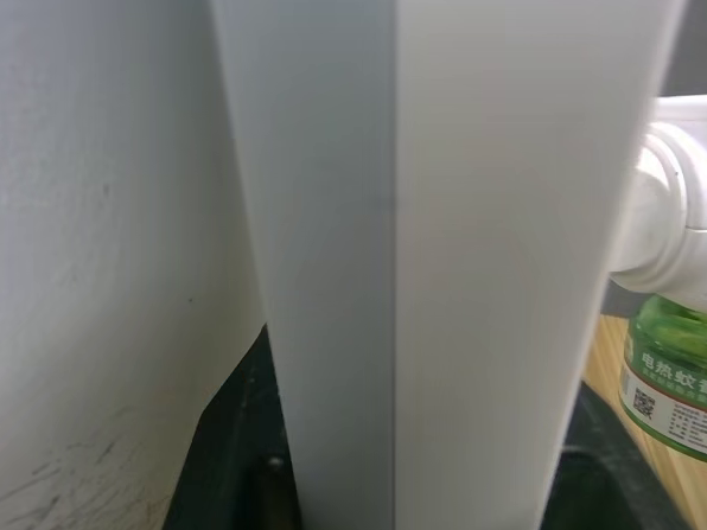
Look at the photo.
* **pixel (57, 165) observed depth:** 6.9 cm.
* **pixel (67, 158) or pixel (579, 146) in front:** Pixel (579, 146).
* **pixel (18, 81) distance from lens:** 6.4 cm.
* **est. distance pixel (67, 158) to pixel (597, 442):** 8.5 cm.
* **distance from pixel (579, 146) to pixel (39, 94):** 7.0 cm.
